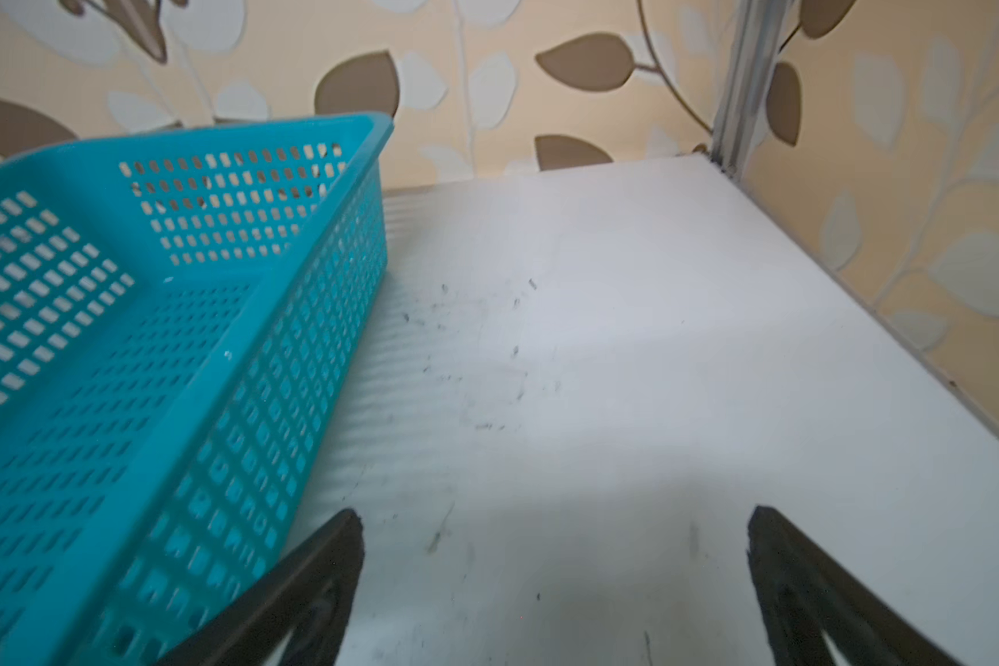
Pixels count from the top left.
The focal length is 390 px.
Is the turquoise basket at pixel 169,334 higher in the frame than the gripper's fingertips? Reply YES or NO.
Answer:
YES
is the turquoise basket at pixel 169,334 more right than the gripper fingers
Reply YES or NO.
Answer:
NO
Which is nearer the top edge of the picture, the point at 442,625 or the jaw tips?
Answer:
the jaw tips
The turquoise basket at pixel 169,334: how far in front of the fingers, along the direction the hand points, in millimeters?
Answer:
188 millimeters
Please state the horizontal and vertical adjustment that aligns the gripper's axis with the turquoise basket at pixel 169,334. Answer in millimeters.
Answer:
282 millimeters left, 55 millimeters down
